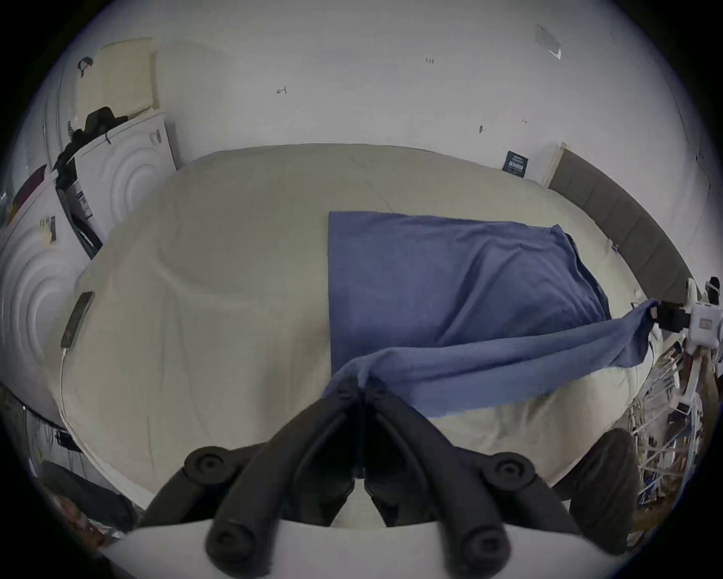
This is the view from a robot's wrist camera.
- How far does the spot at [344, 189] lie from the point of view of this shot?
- 45.4 centimeters.
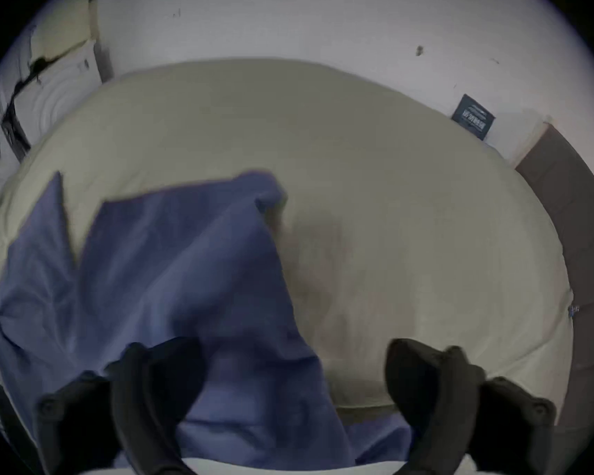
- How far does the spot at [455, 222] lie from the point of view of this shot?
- 18.5 centimeters.
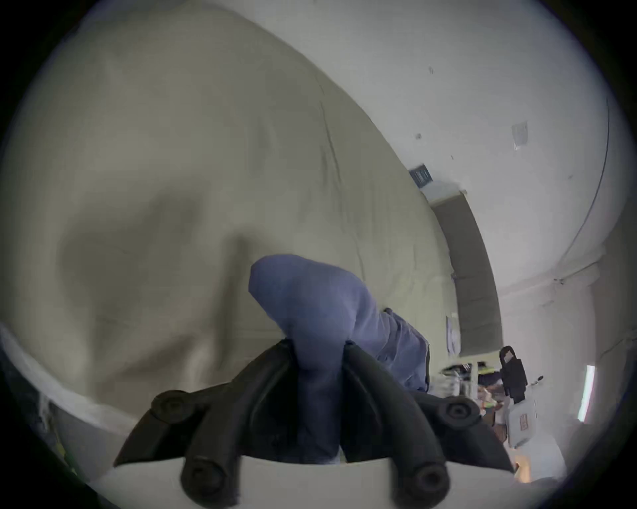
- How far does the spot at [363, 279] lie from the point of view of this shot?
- 34.6 centimeters.
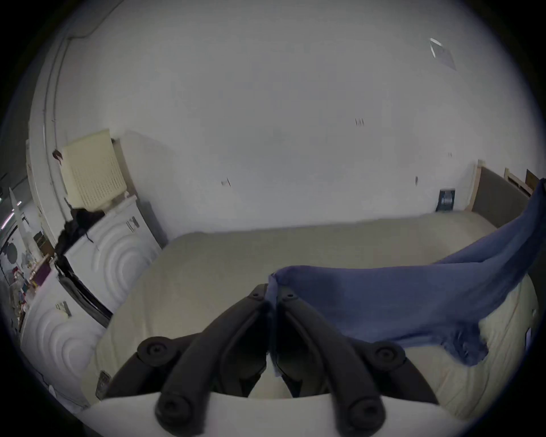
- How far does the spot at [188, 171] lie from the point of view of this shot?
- 74.9 centimeters.
